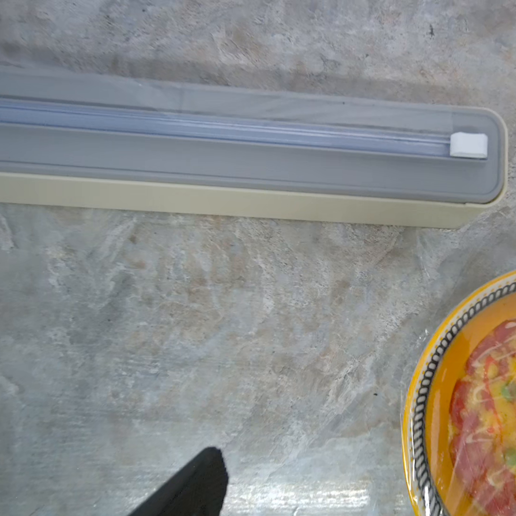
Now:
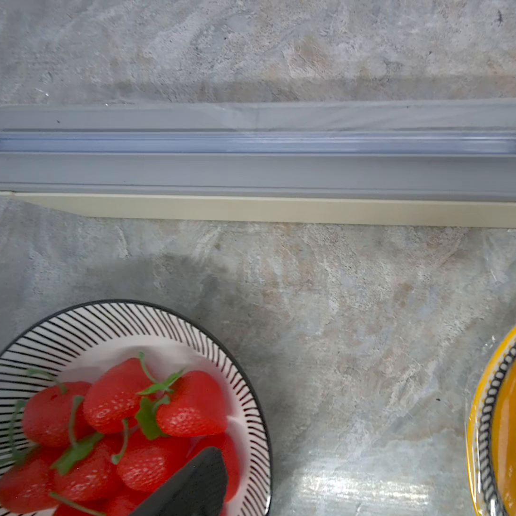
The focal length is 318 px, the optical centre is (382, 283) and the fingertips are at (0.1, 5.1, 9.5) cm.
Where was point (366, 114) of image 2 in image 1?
[301, 106]
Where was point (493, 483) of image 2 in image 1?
[426, 470]
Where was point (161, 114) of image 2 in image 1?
[63, 83]
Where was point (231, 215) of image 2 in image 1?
[150, 204]
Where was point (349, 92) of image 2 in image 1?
[284, 84]
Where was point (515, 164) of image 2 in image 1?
[444, 166]
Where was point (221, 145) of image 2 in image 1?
[138, 124]
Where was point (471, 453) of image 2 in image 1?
[406, 443]
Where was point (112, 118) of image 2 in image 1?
out of view
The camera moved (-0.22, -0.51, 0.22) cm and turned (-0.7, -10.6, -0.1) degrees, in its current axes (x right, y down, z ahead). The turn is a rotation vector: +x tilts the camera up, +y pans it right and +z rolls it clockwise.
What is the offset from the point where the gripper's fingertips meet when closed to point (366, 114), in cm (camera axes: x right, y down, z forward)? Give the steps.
Match in image 1: (301, 106)
Lens distortion: small
Without the rotation = (301, 106) rotated by (0.7, 10.6, 0.1) degrees = (361, 106)
Disparity in y = 106 - 114 = -8 px, too small to triangulate
Estimated depth ≈ 17.8 cm
Right of the camera ≈ -0.9 cm
Down from the camera ≈ -8.9 cm
From the fingertips = (right, down, depth) - fingertips = (-0.9, -8.9, 17.8) - (0.1, 5.1, 9.5) = (-1.0, -14.0, 8.3) cm
Would closing now pinch that exact spot? no
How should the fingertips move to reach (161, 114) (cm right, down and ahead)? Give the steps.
Match in image 1: (63, 83)
Lens distortion: small
Without the rotation = (63, 83) rotated by (0.7, 10.6, 0.1) degrees = (162, 106)
Disparity in y = 106 - 114 = -8 px, too small to triangulate
Estimated depth ≈ 18.9 cm
Right of the camera ≈ -13.1 cm
Down from the camera ≈ -9.4 cm
From the fingertips = (right, down, depth) - fingertips = (-13.1, -9.4, 18.9) - (0.1, 5.1, 9.5) = (-13.2, -14.5, 9.4) cm
Would closing now pinch that exact spot? no
